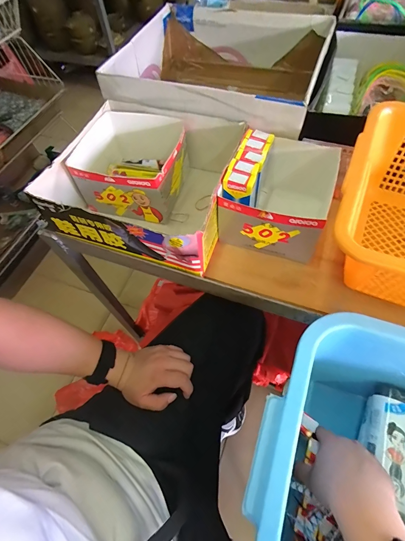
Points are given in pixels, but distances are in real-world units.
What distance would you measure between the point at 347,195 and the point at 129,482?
44.5cm

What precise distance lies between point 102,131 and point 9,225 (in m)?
1.061

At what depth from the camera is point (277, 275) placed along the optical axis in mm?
396

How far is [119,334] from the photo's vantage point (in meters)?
1.084

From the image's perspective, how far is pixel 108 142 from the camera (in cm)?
48.9

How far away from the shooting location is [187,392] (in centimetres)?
43.1

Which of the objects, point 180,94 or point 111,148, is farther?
point 111,148

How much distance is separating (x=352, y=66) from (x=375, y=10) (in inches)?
6.97

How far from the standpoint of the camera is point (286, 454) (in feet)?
0.896

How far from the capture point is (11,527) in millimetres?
192

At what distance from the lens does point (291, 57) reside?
56.8 cm

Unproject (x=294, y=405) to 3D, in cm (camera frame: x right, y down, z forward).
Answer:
(9.6, 14.0, 29.2)

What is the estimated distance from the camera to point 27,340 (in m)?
0.352

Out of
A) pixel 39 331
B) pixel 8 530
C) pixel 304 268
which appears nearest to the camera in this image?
pixel 8 530

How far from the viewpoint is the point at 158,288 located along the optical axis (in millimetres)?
948

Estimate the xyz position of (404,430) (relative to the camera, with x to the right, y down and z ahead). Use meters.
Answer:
(0.275, 0.217, 0.382)

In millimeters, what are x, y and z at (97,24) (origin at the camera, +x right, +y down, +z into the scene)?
(-657, -1526, 1746)

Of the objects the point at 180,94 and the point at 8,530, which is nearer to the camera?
the point at 8,530

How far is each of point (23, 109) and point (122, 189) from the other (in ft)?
3.430

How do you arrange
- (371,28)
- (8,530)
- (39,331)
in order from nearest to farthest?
(8,530), (39,331), (371,28)

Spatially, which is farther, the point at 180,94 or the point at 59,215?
the point at 180,94

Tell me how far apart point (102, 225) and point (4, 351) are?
0.191 meters

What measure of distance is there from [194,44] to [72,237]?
511 millimetres
